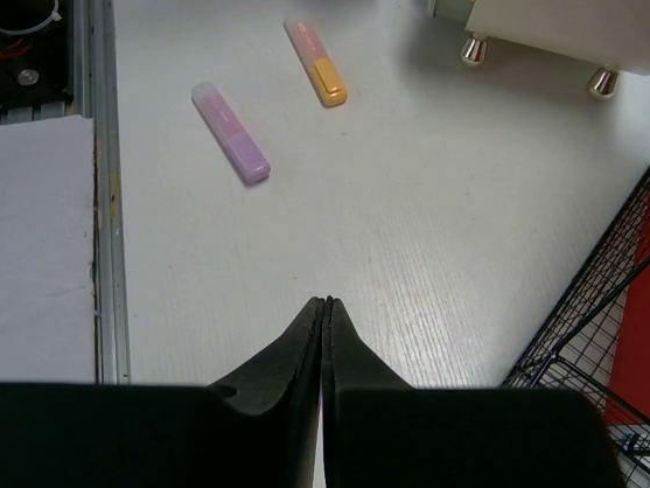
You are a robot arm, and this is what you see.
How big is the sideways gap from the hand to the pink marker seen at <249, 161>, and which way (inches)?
Left: 3.0 inches
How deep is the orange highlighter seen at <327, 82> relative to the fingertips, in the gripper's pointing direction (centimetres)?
31.5 centimetres
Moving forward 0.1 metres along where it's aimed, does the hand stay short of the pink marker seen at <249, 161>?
Yes
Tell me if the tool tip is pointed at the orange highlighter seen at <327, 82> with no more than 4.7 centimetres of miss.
No
